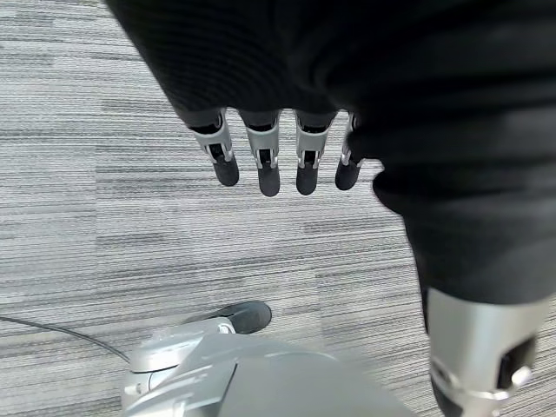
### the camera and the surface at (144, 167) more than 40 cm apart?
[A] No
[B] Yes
B

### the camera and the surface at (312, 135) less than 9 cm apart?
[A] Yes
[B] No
B

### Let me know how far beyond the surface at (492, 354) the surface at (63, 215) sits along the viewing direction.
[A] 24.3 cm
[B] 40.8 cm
B

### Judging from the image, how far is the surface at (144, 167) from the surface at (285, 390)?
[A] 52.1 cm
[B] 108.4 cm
A

